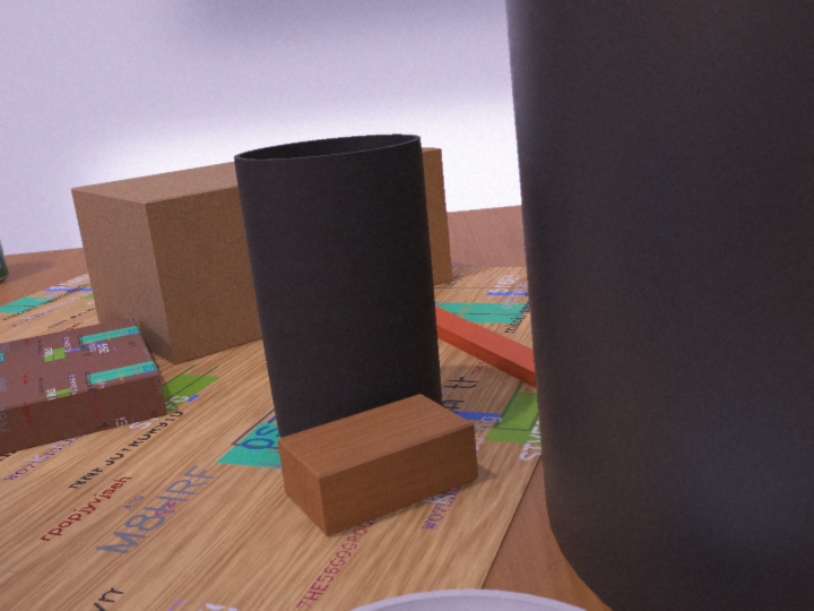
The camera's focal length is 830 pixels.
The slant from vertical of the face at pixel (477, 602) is 15°.
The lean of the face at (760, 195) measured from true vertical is 1°.
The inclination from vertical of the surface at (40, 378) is 90°.
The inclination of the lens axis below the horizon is 16°.
